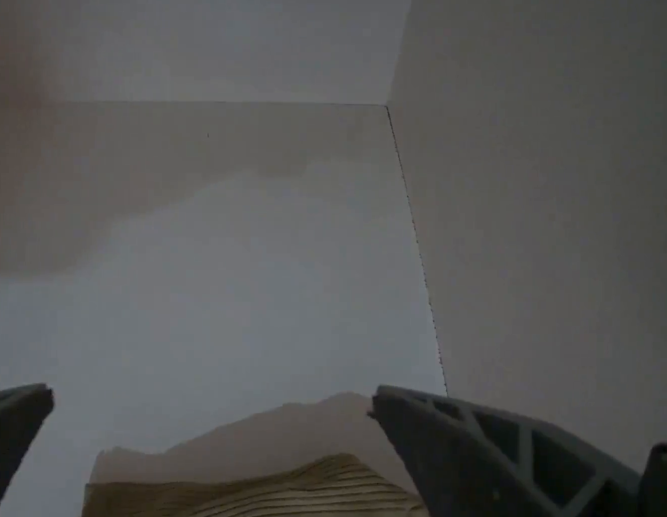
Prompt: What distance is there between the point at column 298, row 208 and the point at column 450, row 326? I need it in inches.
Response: Roughly 5.6 in

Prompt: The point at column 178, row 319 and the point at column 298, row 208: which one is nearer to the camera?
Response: The point at column 178, row 319

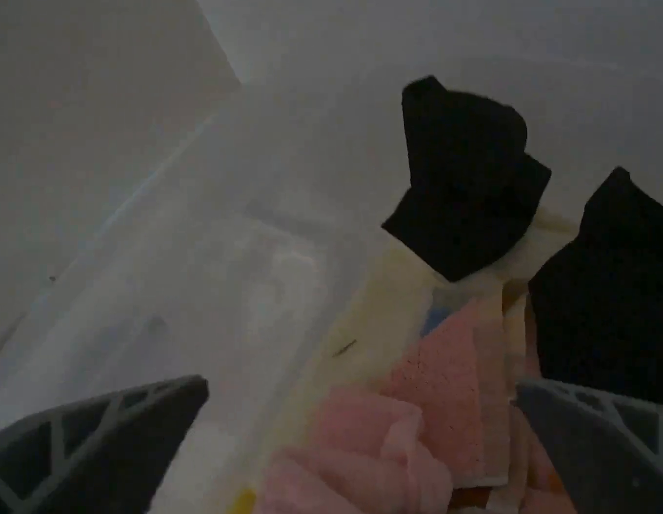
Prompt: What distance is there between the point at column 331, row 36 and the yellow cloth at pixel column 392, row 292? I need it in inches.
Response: Roughly 13.4 in

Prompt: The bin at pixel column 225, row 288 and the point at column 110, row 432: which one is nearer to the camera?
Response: The point at column 110, row 432

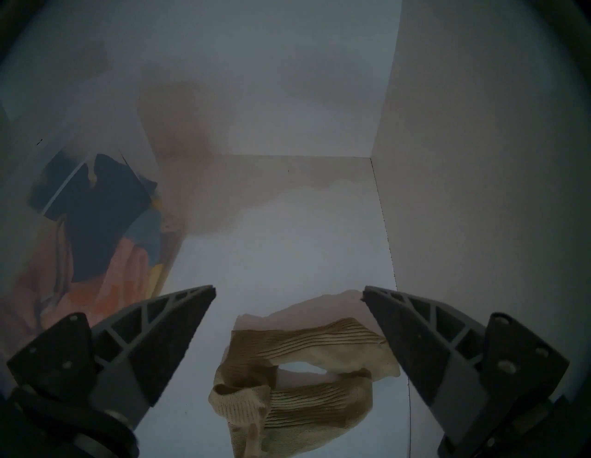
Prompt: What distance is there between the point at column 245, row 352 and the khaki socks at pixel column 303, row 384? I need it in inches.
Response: Roughly 2.8 in

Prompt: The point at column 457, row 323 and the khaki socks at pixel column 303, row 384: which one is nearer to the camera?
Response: The point at column 457, row 323

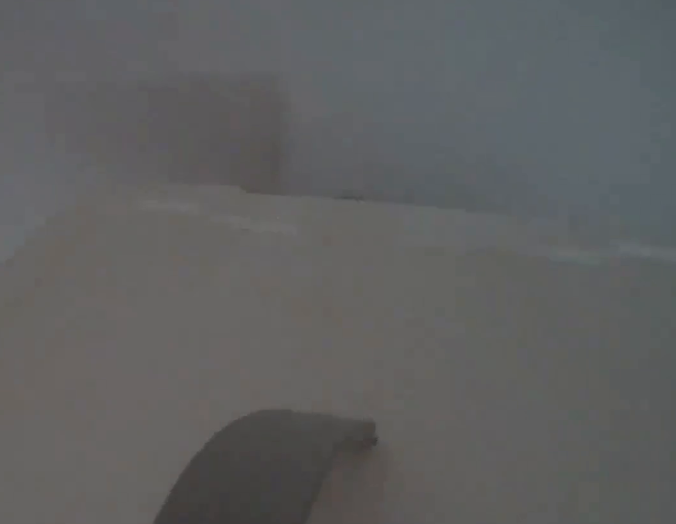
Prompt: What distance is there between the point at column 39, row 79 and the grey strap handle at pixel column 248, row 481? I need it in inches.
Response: Roughly 15.0 in

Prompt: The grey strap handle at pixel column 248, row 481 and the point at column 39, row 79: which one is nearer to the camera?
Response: The grey strap handle at pixel column 248, row 481

